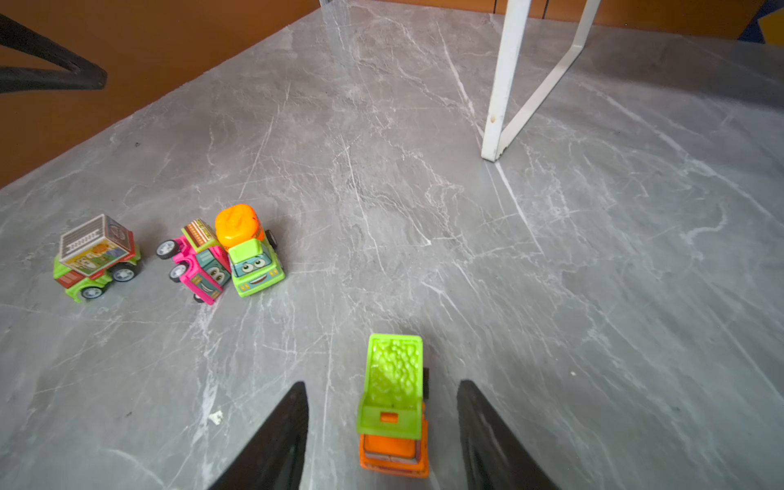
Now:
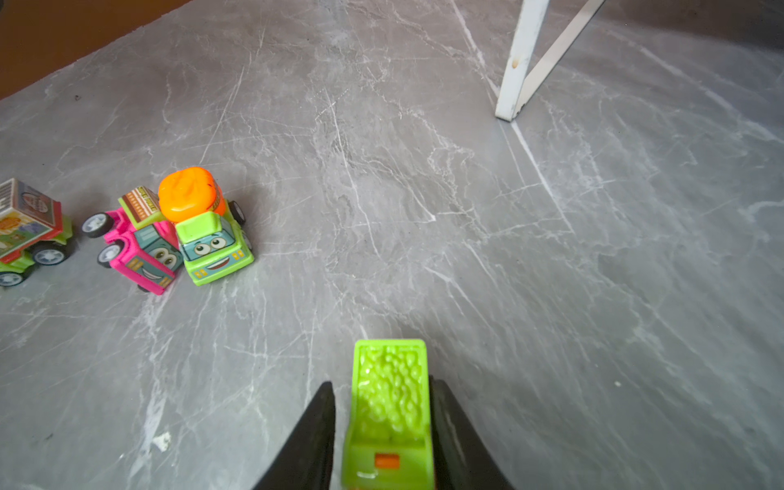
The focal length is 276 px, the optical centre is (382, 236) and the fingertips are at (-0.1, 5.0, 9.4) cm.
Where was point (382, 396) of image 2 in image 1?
[387, 375]
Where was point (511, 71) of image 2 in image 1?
[490, 124]
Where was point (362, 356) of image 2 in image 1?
[374, 346]
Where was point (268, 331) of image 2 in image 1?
[296, 333]
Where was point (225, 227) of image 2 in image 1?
[265, 251]
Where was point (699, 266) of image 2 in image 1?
[644, 280]
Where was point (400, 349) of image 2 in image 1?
[403, 342]
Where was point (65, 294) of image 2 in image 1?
[135, 305]
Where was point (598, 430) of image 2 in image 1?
[556, 408]
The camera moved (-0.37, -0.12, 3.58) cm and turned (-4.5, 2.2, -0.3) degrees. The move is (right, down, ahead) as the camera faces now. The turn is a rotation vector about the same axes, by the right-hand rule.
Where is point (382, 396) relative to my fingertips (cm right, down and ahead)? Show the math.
In image 1: (387, 375)
Lens distortion: small
Corrected for the turn = (387, 375) rotated by (4.5, -2.2, 0.3) degrees = (376, 349)
Parallax in y = 349 - 396 = -47 px
Pixels from centre = 349 - 236 = 113 px
Depth = (focal length * move down - pixels from centre * move ahead) / parallax = (276 * (-0.12) - 113 * 3.58) / (-47) = (-33.12 - 404.54) / (-47) = -437.66 / (-47) = 9.3 cm
Right of the camera: about 0.0 cm
Down from the camera: about 5.1 cm
Offset = (right, down, depth) - fingertips = (0.0, 5.1, 9.3) - (-0.1, 5.0, 9.4) = (0.1, 0.1, -0.1) cm
Is that point where the fingertips would close? yes
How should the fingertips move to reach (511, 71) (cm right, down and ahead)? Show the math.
In image 1: (490, 124)
Lens distortion: small
Corrected for the turn = (490, 124) rotated by (4.5, -2.2, 0.3) degrees = (482, 100)
Parallax in x = 482 - 511 = -29 px
Pixels from centre = 482 - 382 = 100 px
Depth = (focal length * move right - pixels from centre * move ahead) / parallax = (276 * (-0.37) - 100 * 3.58) / (-29) = (-102.12 - 358) / (-29) = -460.12 / (-29) = 15.9 cm
Right of the camera: about 7.5 cm
Down from the camera: about -8.9 cm
Offset = (right, down, depth) - fingertips = (7.5, -8.9, 15.9) - (-0.1, 5.0, 9.4) = (7.6, -13.9, 6.5) cm
Is that point where the fingertips would close? no
